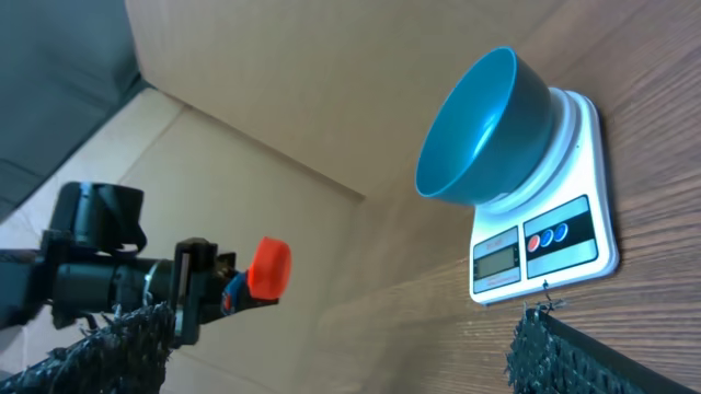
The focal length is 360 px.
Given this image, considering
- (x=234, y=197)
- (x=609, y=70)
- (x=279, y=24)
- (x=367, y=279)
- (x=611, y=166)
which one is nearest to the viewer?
(x=611, y=166)

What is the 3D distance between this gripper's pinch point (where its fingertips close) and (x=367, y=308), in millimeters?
617

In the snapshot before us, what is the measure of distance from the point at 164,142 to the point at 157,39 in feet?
0.899

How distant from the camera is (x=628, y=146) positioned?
0.288 m

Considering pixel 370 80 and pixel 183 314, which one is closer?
pixel 183 314

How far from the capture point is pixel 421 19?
1.964 ft

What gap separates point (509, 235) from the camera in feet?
1.132

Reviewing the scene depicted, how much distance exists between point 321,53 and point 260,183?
464 millimetres

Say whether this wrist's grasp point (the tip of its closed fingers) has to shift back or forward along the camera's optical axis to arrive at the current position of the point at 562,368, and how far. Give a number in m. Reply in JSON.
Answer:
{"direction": "back", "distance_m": 0.018}

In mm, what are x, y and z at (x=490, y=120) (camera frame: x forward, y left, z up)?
(424, -170, 89)

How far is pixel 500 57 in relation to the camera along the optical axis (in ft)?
1.167

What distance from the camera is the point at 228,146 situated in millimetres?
1047

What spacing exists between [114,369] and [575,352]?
0.094 meters

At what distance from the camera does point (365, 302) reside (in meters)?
0.709

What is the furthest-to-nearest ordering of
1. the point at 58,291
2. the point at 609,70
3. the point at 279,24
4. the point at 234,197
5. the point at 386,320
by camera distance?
the point at 234,197, the point at 279,24, the point at 386,320, the point at 609,70, the point at 58,291

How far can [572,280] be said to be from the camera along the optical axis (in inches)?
10.62

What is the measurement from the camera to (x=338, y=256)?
3.589 feet

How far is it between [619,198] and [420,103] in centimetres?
51.7

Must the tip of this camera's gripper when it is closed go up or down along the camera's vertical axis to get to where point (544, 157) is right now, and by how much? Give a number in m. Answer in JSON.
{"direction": "up", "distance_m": 0.069}

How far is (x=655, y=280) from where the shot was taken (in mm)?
224

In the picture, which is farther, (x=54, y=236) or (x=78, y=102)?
(x=78, y=102)

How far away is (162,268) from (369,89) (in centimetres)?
55.8

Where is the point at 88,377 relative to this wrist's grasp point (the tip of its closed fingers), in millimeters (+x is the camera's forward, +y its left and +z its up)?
(-30, 47, 2)

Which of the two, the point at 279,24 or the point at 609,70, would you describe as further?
the point at 279,24

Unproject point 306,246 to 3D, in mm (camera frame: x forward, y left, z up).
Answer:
(1059, 124, -152)

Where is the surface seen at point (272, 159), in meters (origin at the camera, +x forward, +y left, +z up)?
(1.085, 0.230, 0.111)

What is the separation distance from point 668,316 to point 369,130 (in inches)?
27.97
